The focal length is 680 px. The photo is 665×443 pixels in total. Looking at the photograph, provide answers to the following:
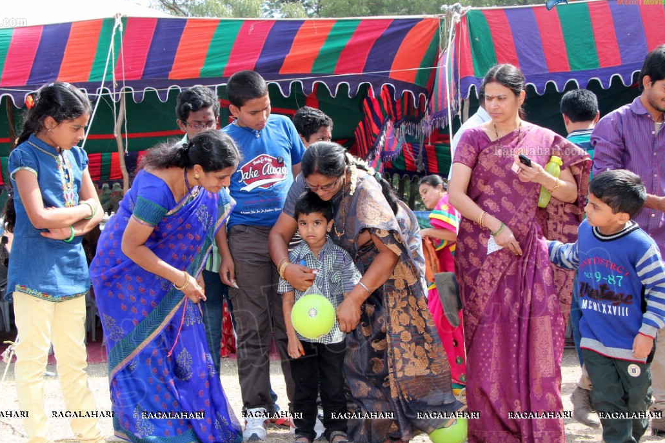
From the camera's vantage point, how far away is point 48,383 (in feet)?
16.7

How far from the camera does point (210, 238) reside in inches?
134

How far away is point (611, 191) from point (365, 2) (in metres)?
16.1

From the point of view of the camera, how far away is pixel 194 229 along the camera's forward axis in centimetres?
331

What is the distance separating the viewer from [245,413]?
12.0ft

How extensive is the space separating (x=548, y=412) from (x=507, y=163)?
1165 mm

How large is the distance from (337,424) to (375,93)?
11.5ft

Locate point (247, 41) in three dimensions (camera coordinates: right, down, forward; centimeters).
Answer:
(-76, -160, 605)

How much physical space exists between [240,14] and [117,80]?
12.3 m

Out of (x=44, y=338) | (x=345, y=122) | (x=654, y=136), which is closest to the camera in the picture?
(x=44, y=338)

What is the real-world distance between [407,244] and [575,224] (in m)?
1.04

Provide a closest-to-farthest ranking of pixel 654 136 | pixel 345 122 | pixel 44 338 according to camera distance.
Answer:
pixel 44 338, pixel 654 136, pixel 345 122

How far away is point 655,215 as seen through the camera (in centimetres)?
350

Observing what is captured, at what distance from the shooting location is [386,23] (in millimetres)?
6059

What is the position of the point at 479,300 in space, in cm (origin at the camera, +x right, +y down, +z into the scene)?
(71, 38, 333)

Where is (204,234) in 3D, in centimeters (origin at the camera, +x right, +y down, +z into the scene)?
(-64, 6, 336)

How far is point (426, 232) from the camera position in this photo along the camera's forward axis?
5.11 m

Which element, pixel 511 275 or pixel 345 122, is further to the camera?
pixel 345 122

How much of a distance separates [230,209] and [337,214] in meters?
0.57

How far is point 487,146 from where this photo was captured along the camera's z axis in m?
3.34

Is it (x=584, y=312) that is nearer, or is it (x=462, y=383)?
(x=584, y=312)

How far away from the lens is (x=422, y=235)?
515 cm

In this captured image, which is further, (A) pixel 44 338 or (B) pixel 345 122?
(B) pixel 345 122
